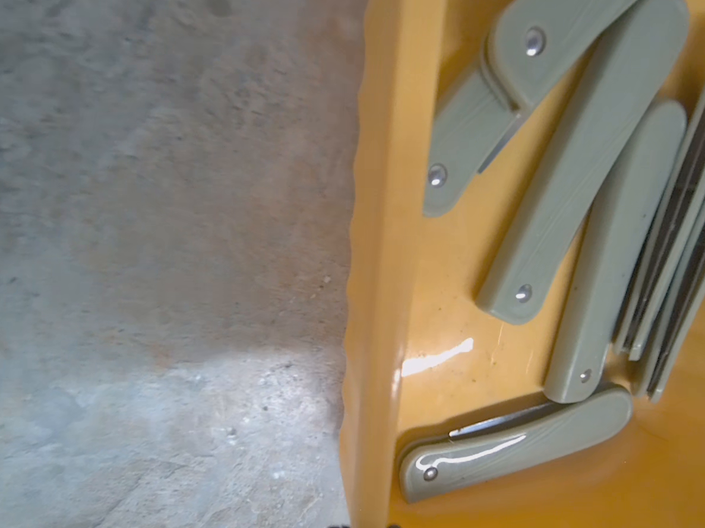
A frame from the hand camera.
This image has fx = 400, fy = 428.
Question: In this picture, how far from the camera is pixel (28, 384)?
Answer: That's 11.9 cm.

Question: In this picture, how far from the camera is pixel (149, 437)?
Answer: That's 12.8 cm.

Question: In this picture, how far from the camera is pixel (6, 469)?
Answer: That's 12.2 cm.

